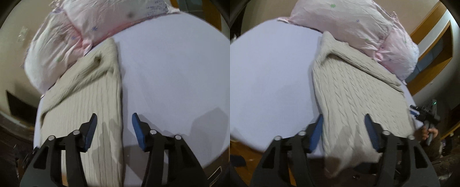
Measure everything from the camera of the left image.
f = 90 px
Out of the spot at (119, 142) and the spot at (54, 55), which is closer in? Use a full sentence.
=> When the spot at (119, 142) and the spot at (54, 55) are compared by distance to the camera, the closer is the spot at (119, 142).
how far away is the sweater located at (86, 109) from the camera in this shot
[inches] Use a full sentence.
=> In camera coordinates, the sweater located at (86, 109) has a depth of 7.4 inches.
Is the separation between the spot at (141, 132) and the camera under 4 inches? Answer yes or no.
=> yes
